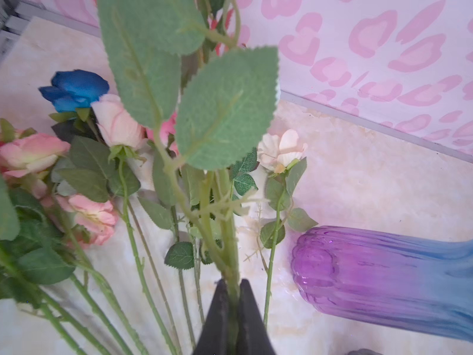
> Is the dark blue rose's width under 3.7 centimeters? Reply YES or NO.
NO
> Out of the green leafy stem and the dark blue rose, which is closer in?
The green leafy stem
